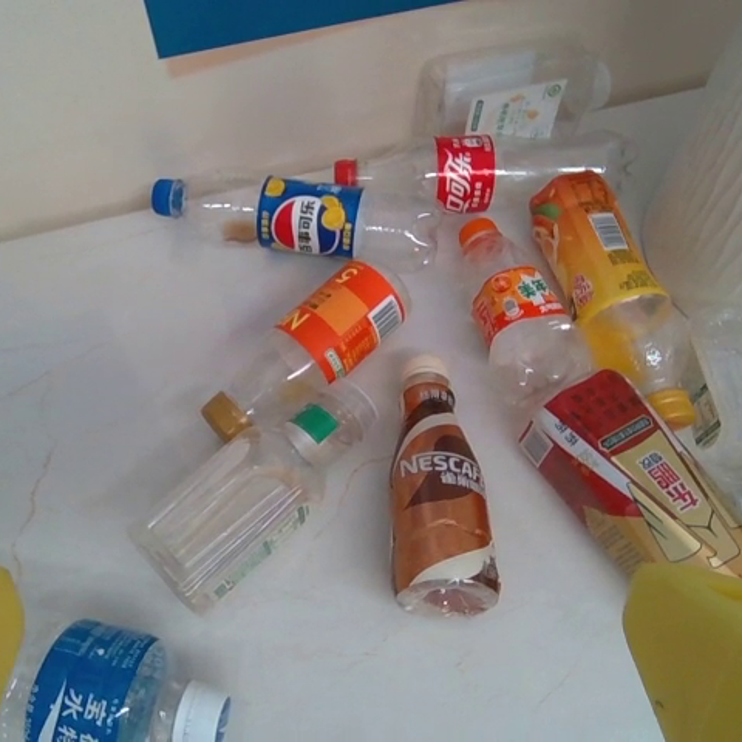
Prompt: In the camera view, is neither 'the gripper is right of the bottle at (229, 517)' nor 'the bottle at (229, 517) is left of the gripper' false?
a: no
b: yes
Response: b

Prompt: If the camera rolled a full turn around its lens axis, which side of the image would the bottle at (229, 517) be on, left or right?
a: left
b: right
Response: a

